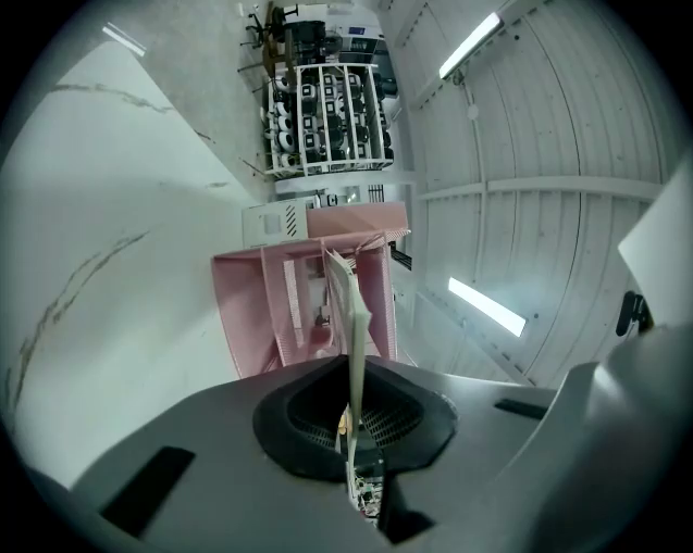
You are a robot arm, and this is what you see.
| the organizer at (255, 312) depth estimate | 30.3 centimetres. |
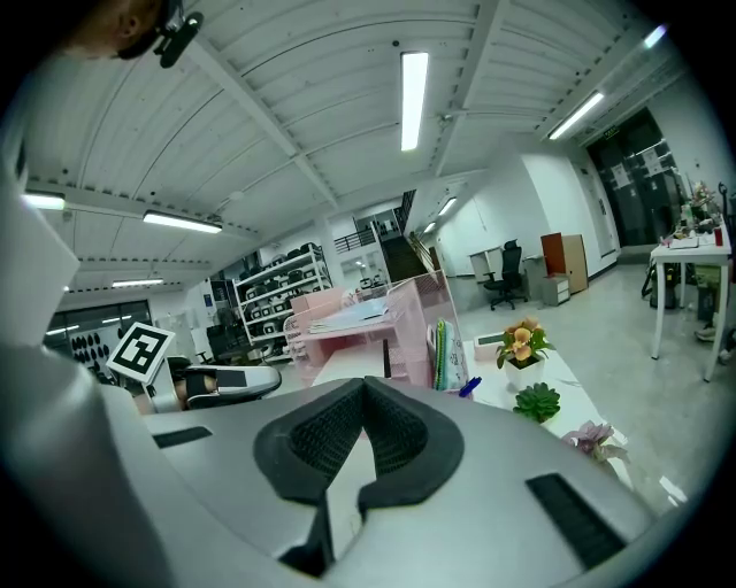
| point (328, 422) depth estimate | 7.1 centimetres. |
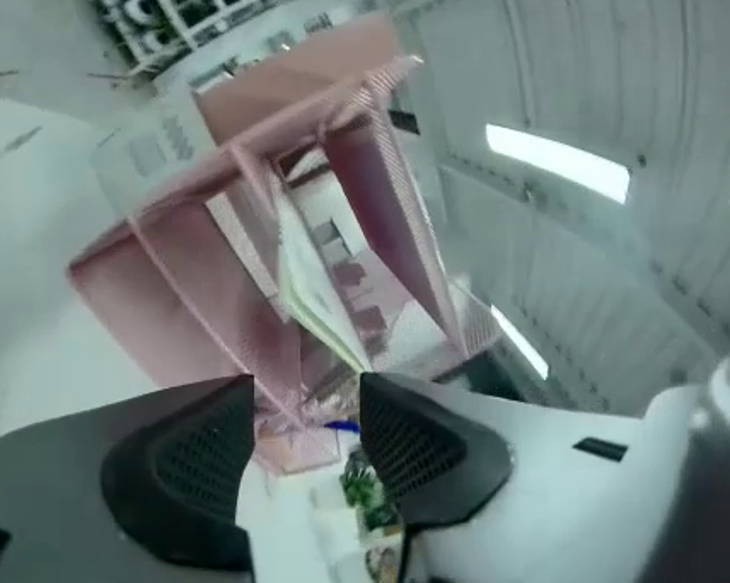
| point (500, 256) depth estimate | 354.8 centimetres. |
